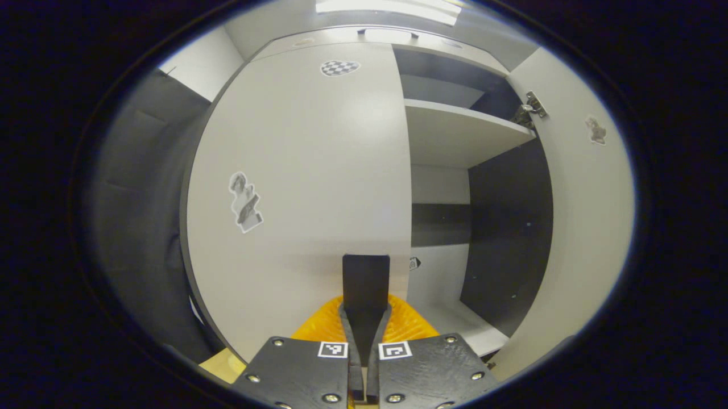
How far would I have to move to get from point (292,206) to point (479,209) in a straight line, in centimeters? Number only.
45
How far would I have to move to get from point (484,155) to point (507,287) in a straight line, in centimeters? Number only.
34
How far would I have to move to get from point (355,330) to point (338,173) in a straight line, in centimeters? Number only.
15
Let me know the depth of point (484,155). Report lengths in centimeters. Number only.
33
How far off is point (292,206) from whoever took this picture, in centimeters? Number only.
16
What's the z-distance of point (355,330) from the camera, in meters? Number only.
0.10
